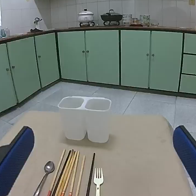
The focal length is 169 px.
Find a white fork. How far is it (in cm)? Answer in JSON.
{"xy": [97, 192], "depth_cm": 32.3}
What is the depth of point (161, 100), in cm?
182.5
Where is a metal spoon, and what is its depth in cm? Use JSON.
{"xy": [42, 182], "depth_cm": 34.6}
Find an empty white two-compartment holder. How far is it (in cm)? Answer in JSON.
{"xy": [85, 118], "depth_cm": 47.2}
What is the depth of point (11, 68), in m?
1.600
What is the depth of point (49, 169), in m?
0.382
